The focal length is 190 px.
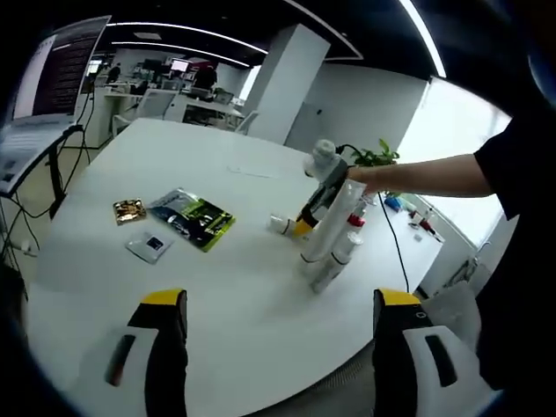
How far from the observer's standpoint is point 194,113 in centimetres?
298.2

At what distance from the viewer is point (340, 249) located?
0.258 m

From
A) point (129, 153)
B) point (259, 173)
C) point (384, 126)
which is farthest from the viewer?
point (384, 126)

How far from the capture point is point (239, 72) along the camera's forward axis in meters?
5.137

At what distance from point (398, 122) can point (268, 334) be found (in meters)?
3.023

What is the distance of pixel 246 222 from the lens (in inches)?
15.44

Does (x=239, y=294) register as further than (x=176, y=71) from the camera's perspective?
No

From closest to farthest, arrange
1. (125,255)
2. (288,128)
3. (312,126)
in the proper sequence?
(125,255)
(288,128)
(312,126)

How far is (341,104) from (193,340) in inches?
148.53

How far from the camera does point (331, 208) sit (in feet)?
0.871

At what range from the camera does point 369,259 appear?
1.487 feet

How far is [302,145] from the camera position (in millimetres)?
3816

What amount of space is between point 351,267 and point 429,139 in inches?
101.59

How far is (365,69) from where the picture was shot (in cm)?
249.1

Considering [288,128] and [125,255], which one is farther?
[288,128]

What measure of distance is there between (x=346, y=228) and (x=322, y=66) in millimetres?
4664

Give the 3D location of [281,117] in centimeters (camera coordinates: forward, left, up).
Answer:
(290.0, -6.2, 154.5)

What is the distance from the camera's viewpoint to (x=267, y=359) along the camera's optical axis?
0.171 metres

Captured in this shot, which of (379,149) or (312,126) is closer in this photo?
(379,149)

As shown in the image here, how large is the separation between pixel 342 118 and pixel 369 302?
11.112ft

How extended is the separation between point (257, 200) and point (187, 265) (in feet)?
0.913

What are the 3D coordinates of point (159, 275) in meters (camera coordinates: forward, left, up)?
(0.207, 0.163, -0.092)

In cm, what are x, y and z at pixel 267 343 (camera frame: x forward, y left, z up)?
(19.1, 1.4, -17.2)
